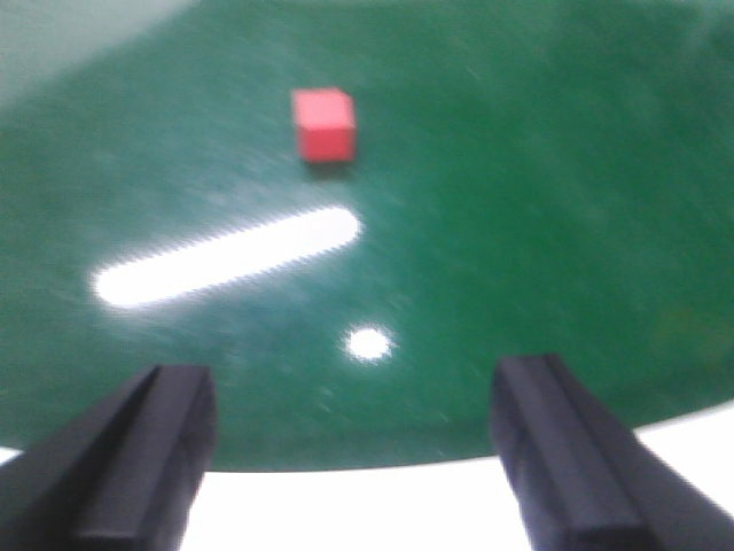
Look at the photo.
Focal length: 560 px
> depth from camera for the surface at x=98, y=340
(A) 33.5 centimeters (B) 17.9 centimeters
(A)
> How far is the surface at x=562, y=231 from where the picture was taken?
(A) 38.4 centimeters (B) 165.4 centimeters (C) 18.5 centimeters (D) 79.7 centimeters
(A)
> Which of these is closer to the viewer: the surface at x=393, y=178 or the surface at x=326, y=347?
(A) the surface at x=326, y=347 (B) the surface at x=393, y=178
(A)
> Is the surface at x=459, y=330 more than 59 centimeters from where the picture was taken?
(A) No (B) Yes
(A)
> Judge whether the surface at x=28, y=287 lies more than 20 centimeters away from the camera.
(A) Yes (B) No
(A)
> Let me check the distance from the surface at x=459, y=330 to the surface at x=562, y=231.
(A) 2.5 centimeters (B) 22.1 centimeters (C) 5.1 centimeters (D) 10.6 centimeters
(D)
